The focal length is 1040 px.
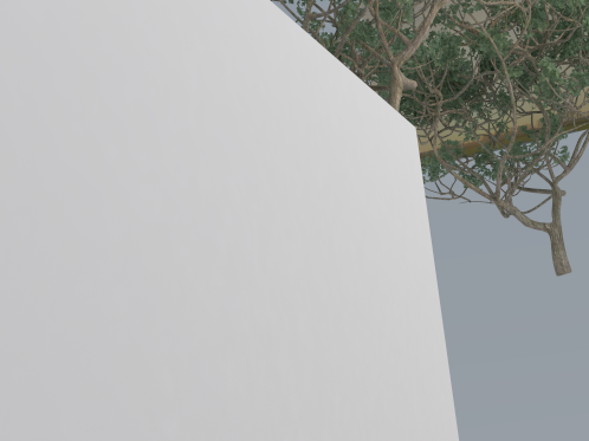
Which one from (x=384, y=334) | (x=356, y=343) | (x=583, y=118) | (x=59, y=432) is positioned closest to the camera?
(x=59, y=432)

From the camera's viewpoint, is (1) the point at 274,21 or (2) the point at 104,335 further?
(1) the point at 274,21

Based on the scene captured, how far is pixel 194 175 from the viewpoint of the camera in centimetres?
281

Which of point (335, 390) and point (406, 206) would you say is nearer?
point (335, 390)

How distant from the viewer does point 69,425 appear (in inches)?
78.8

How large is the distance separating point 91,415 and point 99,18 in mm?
931

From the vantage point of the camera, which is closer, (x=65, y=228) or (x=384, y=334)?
(x=65, y=228)

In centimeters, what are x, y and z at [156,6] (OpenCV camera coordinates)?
(-36, -55, 278)

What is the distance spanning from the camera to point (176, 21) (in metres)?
2.89

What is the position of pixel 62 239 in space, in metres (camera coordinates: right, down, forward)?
(-0.47, 0.04, 2.11)

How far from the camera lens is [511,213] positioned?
45.8 ft

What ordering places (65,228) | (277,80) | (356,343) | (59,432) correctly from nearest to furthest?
1. (59,432)
2. (65,228)
3. (277,80)
4. (356,343)

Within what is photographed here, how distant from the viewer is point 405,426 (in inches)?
179

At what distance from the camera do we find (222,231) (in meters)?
2.93

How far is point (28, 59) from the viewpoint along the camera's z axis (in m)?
2.12

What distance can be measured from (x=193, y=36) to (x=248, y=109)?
0.40 meters

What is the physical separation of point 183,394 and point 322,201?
1.54m

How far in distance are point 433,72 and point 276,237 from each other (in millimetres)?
11273

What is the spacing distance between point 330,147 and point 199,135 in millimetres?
1328

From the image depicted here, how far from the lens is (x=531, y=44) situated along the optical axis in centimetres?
1513

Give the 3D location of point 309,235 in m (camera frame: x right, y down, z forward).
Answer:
(0.05, 0.06, 3.69)

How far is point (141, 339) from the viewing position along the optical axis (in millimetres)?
2352

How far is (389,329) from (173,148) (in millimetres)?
2115
